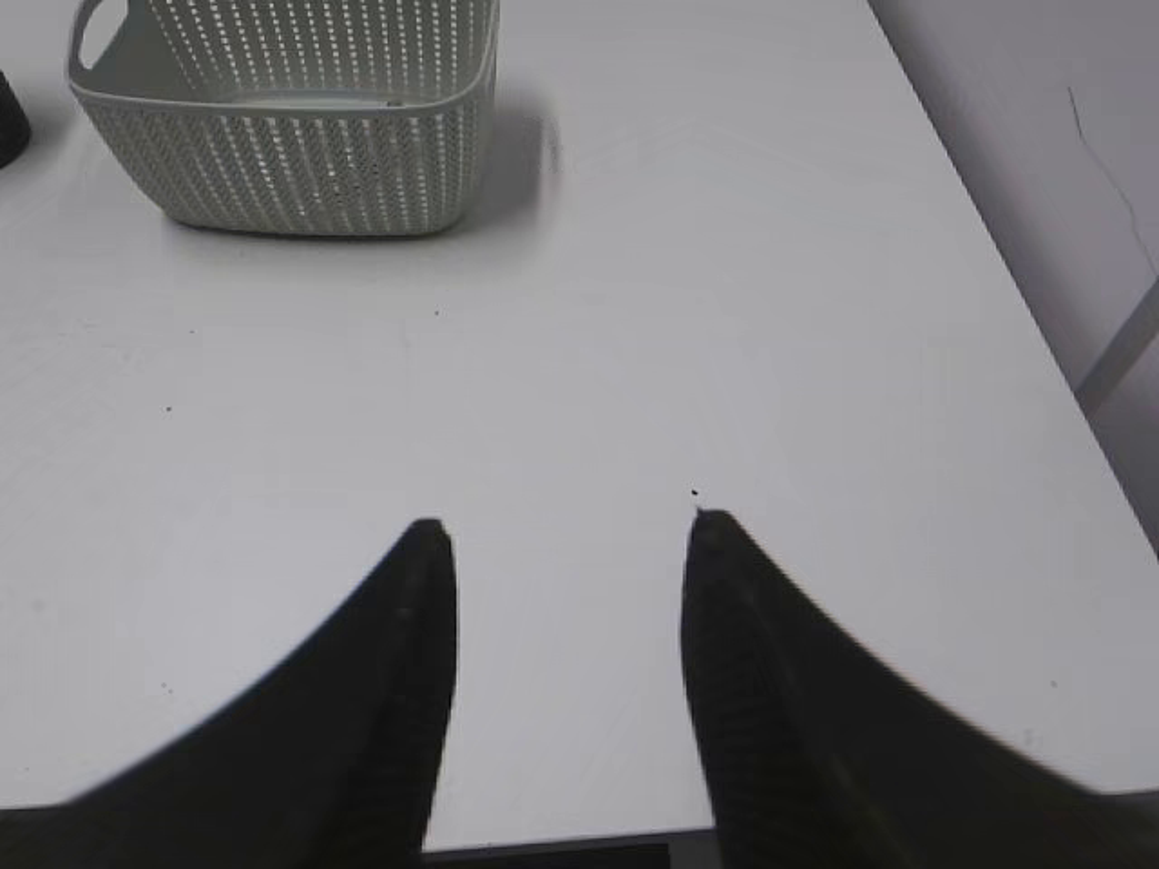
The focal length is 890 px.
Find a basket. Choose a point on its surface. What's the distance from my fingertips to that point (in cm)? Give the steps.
Where the fingertips would meet: at (575, 587), depth ≈ 12.1 cm
Basket: at (299, 116), depth ≈ 40.9 cm
Ahead = object depth - fingertip depth = 40.9 - 12.1 = 28.8 cm
Right of the fingertips ≈ -12.9 cm
Down from the fingertips ≈ -15.6 cm
Distance = sqrt(ahead^2 + right^2 + down^2) = sqrt(28.8^2 + (-12.9)^2 + (-15.6)^2) = 35.2 cm
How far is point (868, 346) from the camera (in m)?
0.44
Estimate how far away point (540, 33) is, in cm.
61.4
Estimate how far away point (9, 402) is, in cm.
41.8
